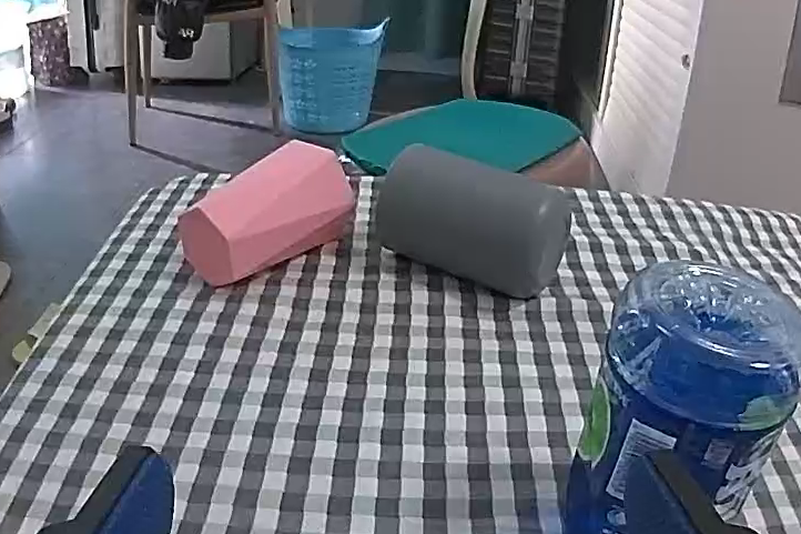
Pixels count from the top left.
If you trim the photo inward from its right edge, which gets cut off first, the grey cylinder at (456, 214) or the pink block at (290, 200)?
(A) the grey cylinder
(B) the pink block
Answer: (A) the grey cylinder
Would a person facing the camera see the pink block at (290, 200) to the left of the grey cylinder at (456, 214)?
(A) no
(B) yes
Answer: (A) no
